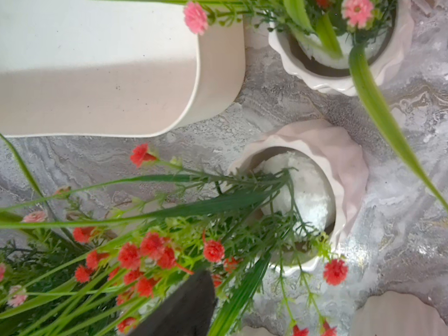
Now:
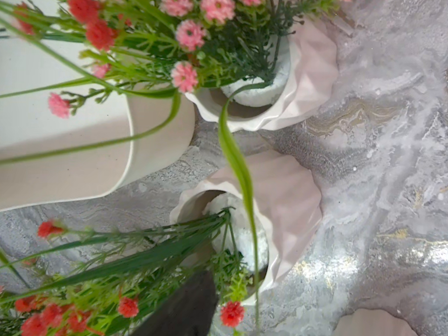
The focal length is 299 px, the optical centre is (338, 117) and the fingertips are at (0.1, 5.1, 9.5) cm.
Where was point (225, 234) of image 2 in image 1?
[281, 195]
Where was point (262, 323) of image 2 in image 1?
[282, 293]
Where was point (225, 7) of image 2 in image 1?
out of view
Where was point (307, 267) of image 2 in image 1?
[341, 242]
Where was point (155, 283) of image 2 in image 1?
[230, 232]
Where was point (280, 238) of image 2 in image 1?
[345, 206]
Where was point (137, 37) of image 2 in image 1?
out of view
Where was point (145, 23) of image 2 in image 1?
out of view
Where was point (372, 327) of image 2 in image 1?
[406, 310]
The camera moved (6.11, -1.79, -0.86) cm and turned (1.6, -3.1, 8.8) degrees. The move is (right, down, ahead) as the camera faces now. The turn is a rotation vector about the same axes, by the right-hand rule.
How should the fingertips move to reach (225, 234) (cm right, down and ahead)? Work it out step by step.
Same point in image 1: (281, 195)
Lens distortion: small
With the camera's turn undone = (281, 195) rotated by (-1.6, 3.1, -8.8) degrees = (310, 210)
Parallax in x = 310 − 225 = 85 px
Pixels from centre = 310 − 338 = -28 px
Depth = (focal length × move right − pixels from centre × move ahead) ÷ parallax = (299 × 6.11 − (-28) × (-0.86)) ÷ 85 = (1826.89 − 24.08) ÷ 85 = 1802.81 ÷ 85 = 21.2 cm
Right of the camera ≈ -8.1 cm
Down from the camera ≈ 7.8 cm
From the fingertips = (right, down, depth) − fingertips = (-8.1, 7.8, 21.2) − (0.1, 5.1, 9.5) = (-8.2, 2.7, 11.7) cm
Between the fingers? no
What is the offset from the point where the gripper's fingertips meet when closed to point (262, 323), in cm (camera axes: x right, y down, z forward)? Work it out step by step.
Same point in image 1: (282, 293)
Lens distortion: small
With the camera's turn undone = (282, 293) rotated by (-1.6, 3.1, -8.8) degrees = (326, 309)
Parallax in x = 326 − 262 = 64 px
Pixels from centre = 326 − 338 = -12 px
Depth = (focal length × move right − pixels from centre × move ahead) ÷ parallax = (299 × 6.11 − (-12) × (-0.86)) ÷ 64 = (1826.89 − 10.32) ÷ 64 = 1816.57 ÷ 64 = 28.4 cm
Right of the camera ≈ -7.3 cm
Down from the camera ≈ 18.3 cm
From the fingertips = (right, down, depth) − fingertips = (-7.3, 18.3, 28.4) − (0.1, 5.1, 9.5) = (-7.4, 13.2, 18.9) cm
Between the fingers? no
